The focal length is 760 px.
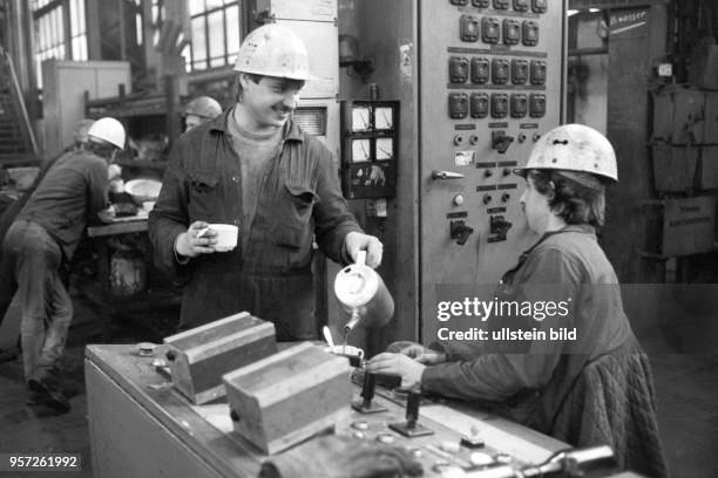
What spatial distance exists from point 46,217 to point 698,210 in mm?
4486

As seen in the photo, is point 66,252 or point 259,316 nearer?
point 259,316

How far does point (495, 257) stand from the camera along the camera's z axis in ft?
13.3

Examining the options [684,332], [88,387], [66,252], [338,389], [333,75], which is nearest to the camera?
[338,389]

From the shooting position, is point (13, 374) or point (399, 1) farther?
point (13, 374)

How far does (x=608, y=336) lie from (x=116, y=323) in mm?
4501

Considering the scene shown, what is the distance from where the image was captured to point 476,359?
1792 millimetres

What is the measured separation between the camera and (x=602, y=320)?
177 centimetres

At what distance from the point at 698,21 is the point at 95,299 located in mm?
4926

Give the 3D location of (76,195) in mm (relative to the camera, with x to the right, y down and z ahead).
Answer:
(-1590, -248, 4301)

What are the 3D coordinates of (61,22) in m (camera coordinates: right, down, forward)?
(-6.69, -4.87, 17.17)

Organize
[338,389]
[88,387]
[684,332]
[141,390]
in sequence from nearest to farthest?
[338,389], [141,390], [88,387], [684,332]

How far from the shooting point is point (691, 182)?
18.3 ft

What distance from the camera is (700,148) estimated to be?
221 inches

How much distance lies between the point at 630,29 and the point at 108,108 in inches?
247

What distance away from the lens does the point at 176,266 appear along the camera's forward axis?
2385mm

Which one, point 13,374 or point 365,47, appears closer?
point 365,47

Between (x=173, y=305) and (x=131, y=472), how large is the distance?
145 inches

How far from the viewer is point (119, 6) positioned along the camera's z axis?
14.5m

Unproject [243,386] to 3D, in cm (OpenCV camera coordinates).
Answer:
(-21, 27, 139)

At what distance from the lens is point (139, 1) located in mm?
14055

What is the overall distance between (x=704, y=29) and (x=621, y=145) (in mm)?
1065

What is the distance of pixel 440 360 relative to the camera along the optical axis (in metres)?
2.02
